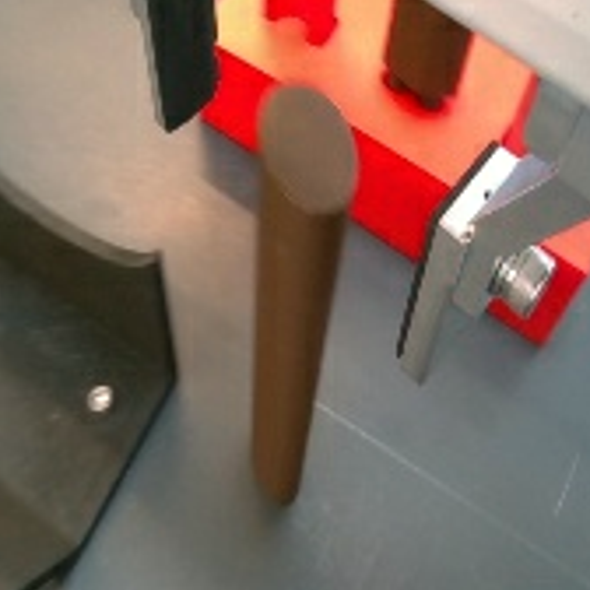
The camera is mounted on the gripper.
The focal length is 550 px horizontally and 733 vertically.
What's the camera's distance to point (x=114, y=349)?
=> Depth: 26.7 cm.
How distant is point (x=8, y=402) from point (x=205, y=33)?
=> Estimated: 17.4 cm.
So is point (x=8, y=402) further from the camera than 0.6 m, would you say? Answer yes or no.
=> no
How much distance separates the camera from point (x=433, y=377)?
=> Close to 28.4 cm.
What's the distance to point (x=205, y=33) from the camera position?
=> The depth is 15.3 cm.
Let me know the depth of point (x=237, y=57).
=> Looks like 30.8 cm.
